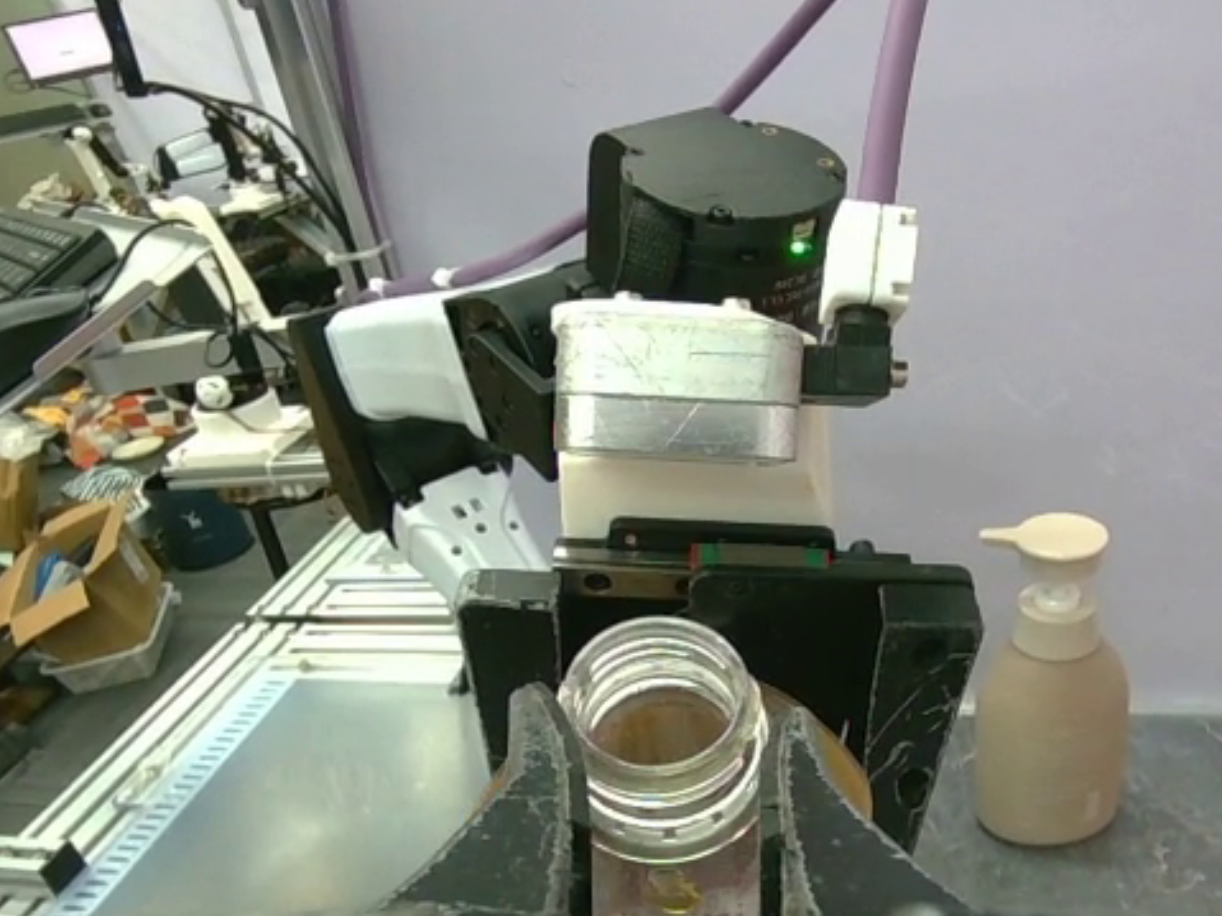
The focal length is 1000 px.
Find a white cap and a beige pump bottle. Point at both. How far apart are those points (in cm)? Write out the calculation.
White cap: pixel (1057, 542), depth ≈ 52.1 cm
Beige pump bottle: pixel (1052, 708), depth ≈ 55.3 cm
Gap across the image ≈ 9.0 cm
Depth gap = 55.3 − 52.1 = 3.2 cm
Straight-line distance = √(gap across the image² + depth gap²) = √(9.0² + 3.2²) = 9.6 cm
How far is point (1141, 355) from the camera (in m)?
0.639
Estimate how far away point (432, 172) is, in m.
0.673
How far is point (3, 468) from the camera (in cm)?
268.7
